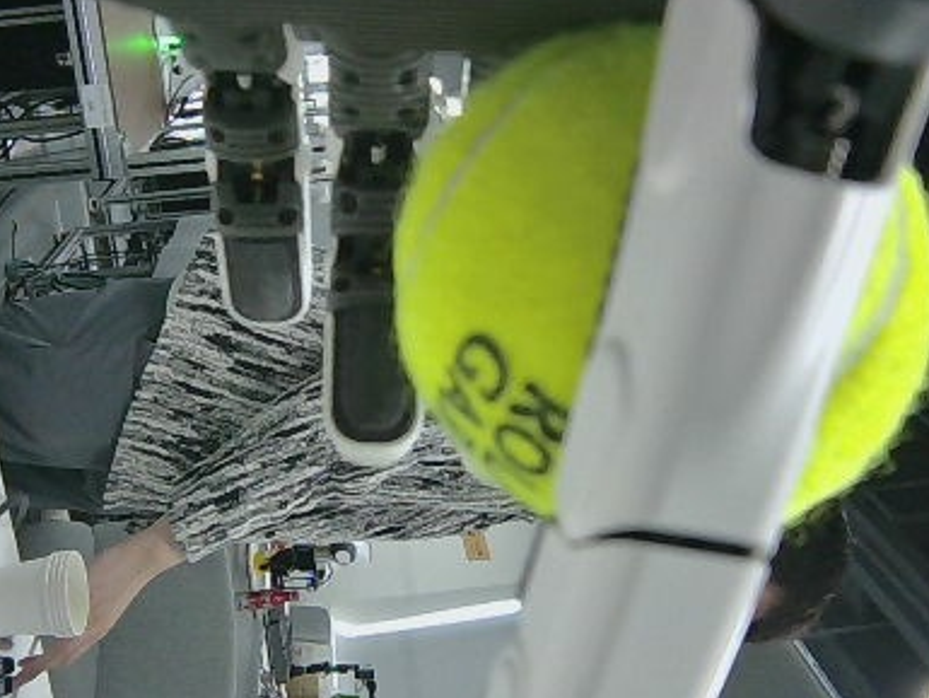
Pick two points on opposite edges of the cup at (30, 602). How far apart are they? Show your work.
Physical span ~ 6.8 cm
Edges: (30, 561), (30, 633)
Span in pixels = 633 - 561 = 72 px
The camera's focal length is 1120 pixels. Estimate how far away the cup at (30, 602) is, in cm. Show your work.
Depth = focal length * physical span / span in pixels = 1120 * 6.8 / 72 = 105.8 cm
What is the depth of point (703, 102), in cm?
7.6
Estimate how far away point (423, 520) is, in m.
1.419
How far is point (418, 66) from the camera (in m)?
0.156
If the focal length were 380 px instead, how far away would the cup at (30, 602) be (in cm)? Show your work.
Depth = focal length * physical span / span in pixels = 380 * 6.8 / 72 = 35.9 cm
